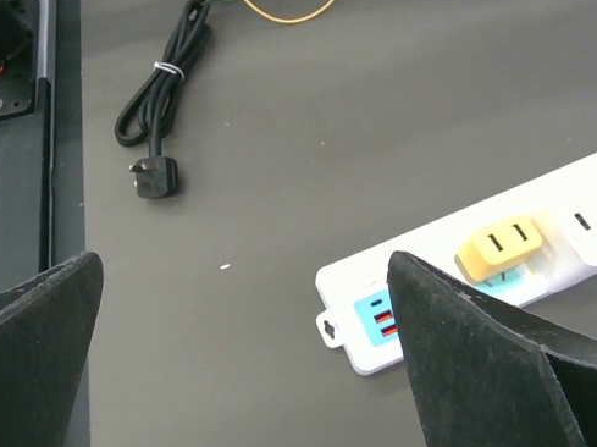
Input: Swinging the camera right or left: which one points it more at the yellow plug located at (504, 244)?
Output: Right
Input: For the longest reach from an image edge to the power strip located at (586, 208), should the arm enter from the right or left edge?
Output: Left
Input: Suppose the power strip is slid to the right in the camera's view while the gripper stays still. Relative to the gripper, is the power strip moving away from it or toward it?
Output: Away from it
